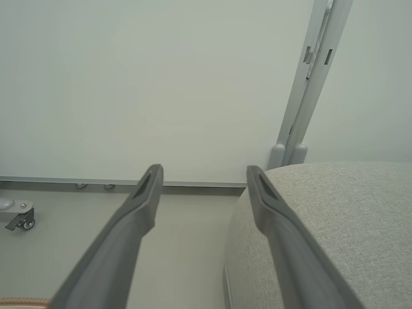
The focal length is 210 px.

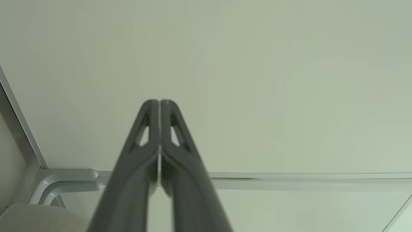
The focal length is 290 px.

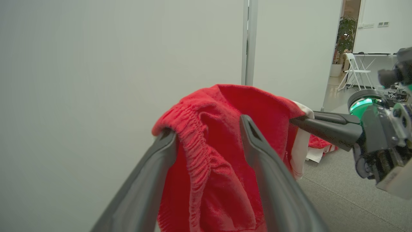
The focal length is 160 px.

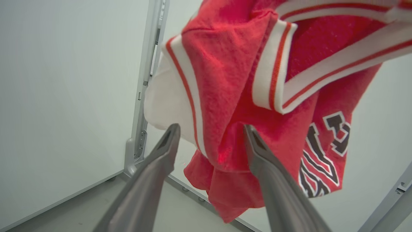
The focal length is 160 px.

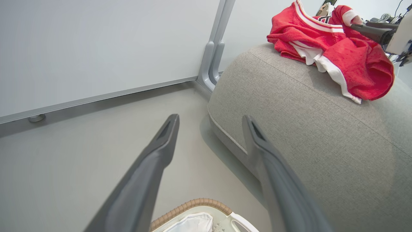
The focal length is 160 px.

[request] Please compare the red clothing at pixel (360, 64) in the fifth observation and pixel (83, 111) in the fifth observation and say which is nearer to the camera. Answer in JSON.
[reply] {"value": "red clothing at pixel (360, 64) in the fifth observation"}
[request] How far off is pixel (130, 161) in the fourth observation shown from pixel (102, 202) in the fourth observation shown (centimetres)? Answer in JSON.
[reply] {"value_cm": 19.8}
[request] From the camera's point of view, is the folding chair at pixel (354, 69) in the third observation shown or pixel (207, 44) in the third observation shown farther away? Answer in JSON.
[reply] {"value": "folding chair at pixel (354, 69) in the third observation shown"}
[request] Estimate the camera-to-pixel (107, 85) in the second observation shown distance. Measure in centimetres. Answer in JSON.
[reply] {"value_cm": 65.1}
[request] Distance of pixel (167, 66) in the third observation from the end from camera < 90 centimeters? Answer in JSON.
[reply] {"value": true}
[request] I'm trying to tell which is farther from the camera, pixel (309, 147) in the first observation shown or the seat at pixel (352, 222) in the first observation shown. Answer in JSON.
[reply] {"value": "pixel (309, 147) in the first observation shown"}
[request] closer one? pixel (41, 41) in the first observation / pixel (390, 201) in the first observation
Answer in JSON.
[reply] {"value": "pixel (390, 201) in the first observation"}
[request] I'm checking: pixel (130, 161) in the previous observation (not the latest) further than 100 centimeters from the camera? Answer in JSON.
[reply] {"value": false}
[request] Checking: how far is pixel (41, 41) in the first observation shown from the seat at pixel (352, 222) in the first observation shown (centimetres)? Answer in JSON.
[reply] {"value_cm": 68.3}
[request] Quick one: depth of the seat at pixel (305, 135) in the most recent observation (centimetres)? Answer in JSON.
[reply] {"value_cm": 29.7}
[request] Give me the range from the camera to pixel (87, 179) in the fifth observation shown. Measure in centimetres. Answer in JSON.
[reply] {"value_cm": 35.9}
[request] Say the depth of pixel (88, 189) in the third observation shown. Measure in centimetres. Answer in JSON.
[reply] {"value_cm": 48.9}
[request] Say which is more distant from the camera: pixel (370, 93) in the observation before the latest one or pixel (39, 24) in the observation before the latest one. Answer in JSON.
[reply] {"value": "pixel (370, 93) in the observation before the latest one"}
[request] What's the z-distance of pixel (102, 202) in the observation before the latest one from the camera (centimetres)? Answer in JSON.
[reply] {"value_cm": 65.5}
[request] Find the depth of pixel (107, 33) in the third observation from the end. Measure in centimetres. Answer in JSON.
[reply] {"value_cm": 41.9}
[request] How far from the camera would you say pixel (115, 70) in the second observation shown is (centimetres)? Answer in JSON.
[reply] {"value_cm": 62.9}
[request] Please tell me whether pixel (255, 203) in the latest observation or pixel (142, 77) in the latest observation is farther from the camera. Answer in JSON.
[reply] {"value": "pixel (142, 77) in the latest observation"}
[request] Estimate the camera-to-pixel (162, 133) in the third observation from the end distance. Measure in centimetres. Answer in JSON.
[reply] {"value_cm": 9.0}
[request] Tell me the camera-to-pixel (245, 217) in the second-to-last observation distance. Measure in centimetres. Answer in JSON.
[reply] {"value_cm": 65.4}
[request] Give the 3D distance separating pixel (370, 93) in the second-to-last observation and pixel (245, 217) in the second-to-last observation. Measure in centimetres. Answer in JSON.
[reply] {"value_cm": 62.5}
